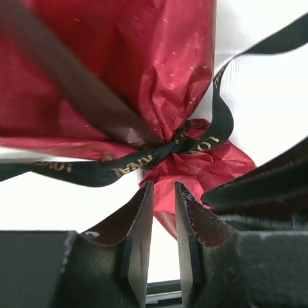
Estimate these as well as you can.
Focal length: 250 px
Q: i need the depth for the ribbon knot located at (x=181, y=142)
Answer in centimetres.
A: 20.8 cm
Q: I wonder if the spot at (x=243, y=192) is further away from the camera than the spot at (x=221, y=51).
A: no
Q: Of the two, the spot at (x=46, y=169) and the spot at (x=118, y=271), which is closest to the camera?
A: the spot at (x=118, y=271)
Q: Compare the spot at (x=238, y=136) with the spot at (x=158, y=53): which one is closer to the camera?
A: the spot at (x=158, y=53)
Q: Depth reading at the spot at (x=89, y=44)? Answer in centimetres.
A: 17.7 cm
